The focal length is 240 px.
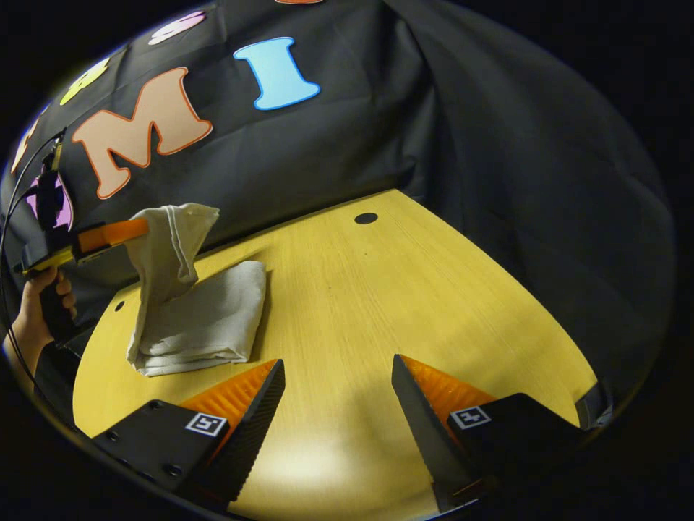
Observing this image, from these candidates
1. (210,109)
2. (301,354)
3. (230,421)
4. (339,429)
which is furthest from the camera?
(210,109)

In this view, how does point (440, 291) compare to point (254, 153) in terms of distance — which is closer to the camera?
point (440, 291)

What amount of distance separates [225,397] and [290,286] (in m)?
0.300

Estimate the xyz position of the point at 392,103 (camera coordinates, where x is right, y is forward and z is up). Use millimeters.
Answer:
(126, 467, 465)

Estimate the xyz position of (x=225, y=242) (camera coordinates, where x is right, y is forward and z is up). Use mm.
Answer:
(-347, 594, 62)

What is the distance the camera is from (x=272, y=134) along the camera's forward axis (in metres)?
0.449

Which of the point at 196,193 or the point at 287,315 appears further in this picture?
the point at 196,193

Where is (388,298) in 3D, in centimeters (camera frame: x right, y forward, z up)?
(5.8, 31.2, -5.9)

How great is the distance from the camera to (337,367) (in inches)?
9.52

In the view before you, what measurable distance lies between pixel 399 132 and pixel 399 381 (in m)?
0.622

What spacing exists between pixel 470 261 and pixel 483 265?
0.023 metres

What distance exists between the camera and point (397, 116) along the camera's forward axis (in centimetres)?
49.2

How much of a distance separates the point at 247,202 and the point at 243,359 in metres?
0.427

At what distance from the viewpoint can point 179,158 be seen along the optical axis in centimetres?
40.3

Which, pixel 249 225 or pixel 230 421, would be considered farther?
pixel 249 225

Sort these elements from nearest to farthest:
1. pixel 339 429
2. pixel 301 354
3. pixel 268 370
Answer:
pixel 268 370, pixel 339 429, pixel 301 354

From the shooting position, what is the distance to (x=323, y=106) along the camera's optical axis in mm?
440

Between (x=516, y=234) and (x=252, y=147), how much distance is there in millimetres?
765

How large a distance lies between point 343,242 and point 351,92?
436 millimetres

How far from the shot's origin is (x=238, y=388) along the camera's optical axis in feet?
0.313

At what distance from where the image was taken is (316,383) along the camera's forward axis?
22.8 centimetres

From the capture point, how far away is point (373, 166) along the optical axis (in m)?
0.553

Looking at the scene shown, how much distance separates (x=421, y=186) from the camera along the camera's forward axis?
0.609 meters
